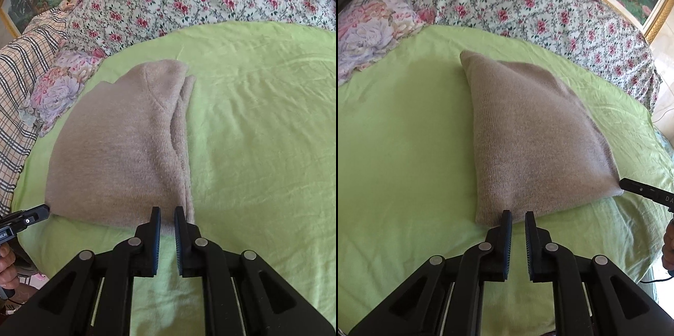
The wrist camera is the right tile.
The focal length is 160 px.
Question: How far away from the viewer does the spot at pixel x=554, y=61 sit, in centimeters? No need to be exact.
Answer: Estimated at 47 cm.

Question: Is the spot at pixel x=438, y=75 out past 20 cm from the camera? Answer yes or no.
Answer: Yes.

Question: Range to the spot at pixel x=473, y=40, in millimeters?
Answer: Somewhere near 375 mm.

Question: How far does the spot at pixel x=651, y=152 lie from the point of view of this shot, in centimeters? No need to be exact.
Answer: Estimated at 41 cm.

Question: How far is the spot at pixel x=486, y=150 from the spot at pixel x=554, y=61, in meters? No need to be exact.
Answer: That's roughly 0.53 m.

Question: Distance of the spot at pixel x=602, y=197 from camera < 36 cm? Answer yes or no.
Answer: Yes.

